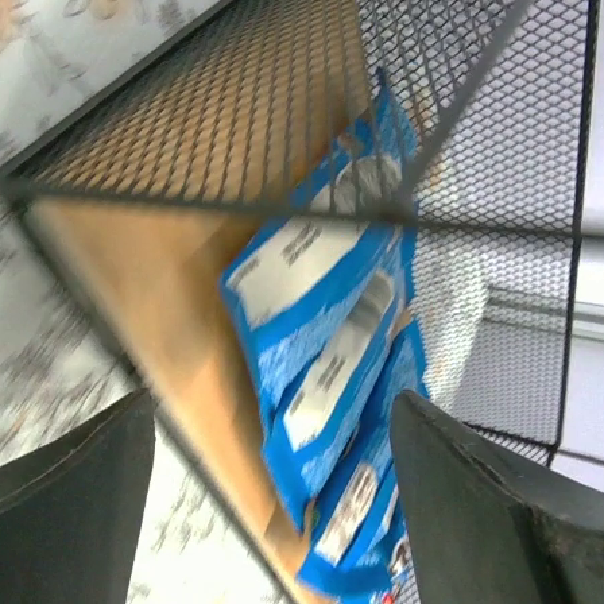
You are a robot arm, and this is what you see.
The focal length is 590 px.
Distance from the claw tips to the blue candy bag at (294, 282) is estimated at 45 mm.
